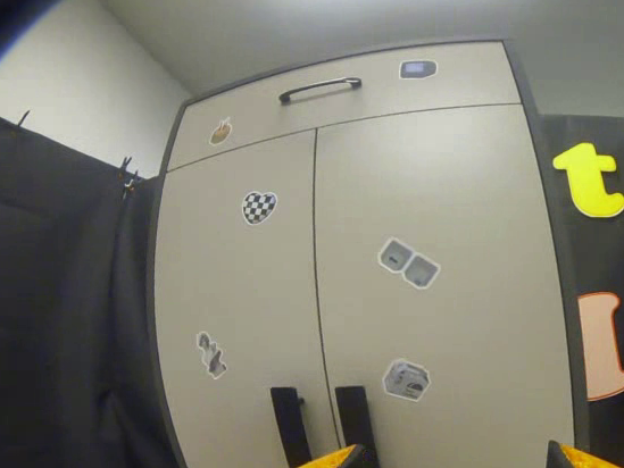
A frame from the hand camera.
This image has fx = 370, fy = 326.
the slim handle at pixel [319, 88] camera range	19.0 inches
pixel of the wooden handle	can't see any wooden handle
